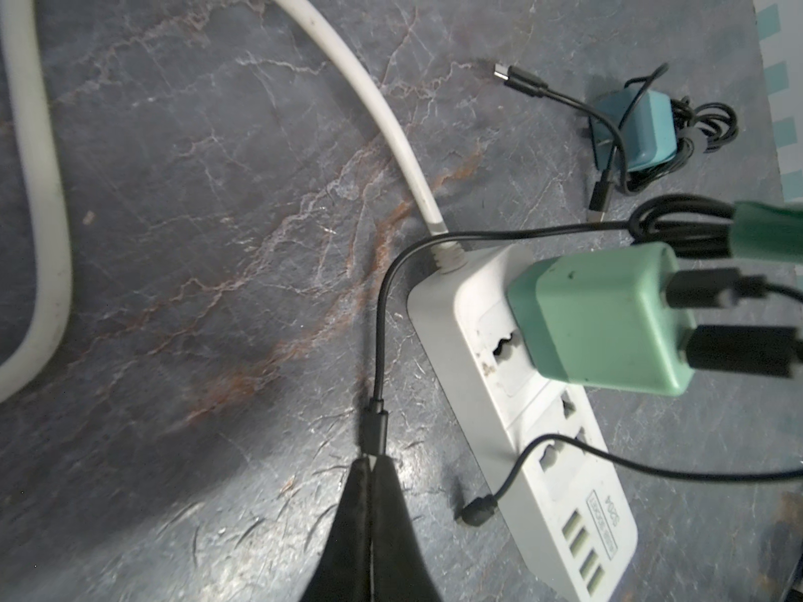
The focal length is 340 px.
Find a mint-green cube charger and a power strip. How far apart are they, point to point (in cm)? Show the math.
Mint-green cube charger: at (604, 335), depth ≈ 10.5 cm
Power strip: at (563, 506), depth ≈ 14.2 cm
Difference in the image plane ≈ 7.3 cm
Depth difference = 14.2 − 10.5 = 3.7 cm
Distance = √(difference in the image plane² + depth difference²) = √(7.3² + 3.7²) = 8.2 cm
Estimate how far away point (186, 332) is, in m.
0.109
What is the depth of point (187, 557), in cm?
10.6
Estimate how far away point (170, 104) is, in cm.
10.9
